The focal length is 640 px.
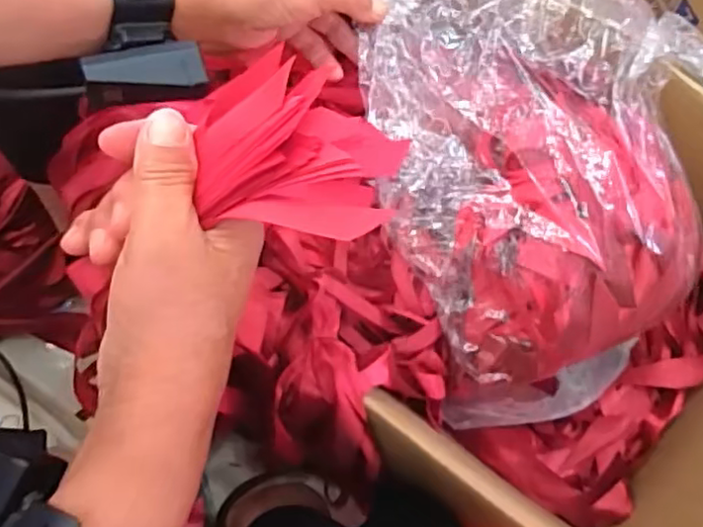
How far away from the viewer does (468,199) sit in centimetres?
45.4

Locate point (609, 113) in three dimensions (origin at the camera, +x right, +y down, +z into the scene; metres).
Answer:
(0.175, -0.101, 0.415)

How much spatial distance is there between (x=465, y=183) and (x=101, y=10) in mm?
258

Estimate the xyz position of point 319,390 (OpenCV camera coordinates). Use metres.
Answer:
(-0.020, 0.083, 0.441)

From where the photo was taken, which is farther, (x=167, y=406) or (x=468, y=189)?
(x=468, y=189)

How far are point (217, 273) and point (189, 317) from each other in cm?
2.2

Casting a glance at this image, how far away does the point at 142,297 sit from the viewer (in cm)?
26.9

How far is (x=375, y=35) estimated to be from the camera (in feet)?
1.60

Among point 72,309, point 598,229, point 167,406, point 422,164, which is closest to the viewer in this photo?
point 167,406

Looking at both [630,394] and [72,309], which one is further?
[72,309]

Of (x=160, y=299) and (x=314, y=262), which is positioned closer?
(x=160, y=299)

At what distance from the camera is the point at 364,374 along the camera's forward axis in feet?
1.45

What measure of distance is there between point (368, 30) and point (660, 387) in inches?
15.90

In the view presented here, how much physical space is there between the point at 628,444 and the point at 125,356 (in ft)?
1.57

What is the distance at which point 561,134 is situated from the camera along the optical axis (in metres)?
0.43

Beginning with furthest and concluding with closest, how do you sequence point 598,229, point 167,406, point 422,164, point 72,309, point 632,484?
point 72,309
point 632,484
point 422,164
point 598,229
point 167,406

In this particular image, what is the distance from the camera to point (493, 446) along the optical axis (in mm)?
596

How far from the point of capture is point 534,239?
1.429ft

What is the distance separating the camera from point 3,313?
734 millimetres

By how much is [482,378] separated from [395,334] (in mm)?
84

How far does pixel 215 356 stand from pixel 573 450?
1.364 ft

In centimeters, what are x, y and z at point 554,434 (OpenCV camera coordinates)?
(19.0, 15.8, 59.8)

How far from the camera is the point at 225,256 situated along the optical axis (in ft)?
0.94
